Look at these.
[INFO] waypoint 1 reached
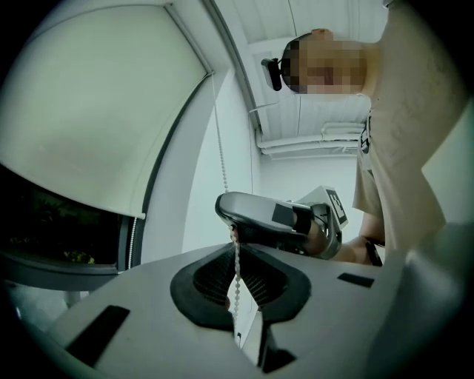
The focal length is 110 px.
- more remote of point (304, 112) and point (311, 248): Point (304, 112)
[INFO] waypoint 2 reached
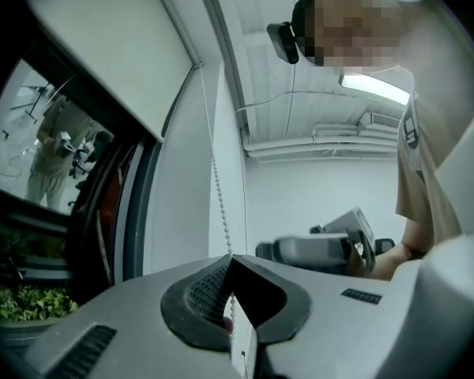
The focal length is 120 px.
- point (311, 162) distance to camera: 2012 mm
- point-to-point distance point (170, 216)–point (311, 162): 2313 mm
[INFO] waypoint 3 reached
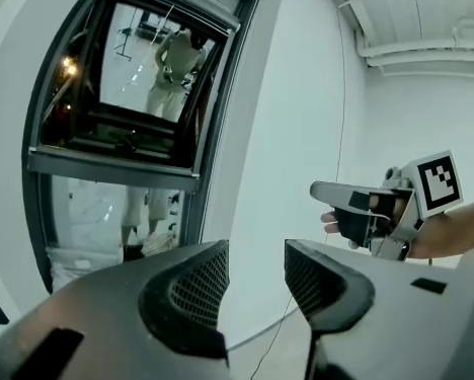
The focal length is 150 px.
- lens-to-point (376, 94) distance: 1124 mm
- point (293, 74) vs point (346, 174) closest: Point (293, 74)
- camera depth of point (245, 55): 559 mm
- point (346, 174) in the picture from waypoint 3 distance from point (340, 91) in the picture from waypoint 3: 659 mm
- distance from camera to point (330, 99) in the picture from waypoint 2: 1267 mm
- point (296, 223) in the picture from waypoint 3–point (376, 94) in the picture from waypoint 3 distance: 1822 mm
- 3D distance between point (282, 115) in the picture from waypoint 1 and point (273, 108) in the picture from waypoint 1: 191 mm
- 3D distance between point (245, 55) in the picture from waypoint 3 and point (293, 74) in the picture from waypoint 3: 256 mm
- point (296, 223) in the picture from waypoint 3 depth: 759 mm
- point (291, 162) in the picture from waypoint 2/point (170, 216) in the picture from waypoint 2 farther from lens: Point (291, 162) in the picture from waypoint 2
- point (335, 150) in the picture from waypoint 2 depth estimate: 1784 mm
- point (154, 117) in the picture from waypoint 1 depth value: 398 mm
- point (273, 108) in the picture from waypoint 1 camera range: 1405 mm
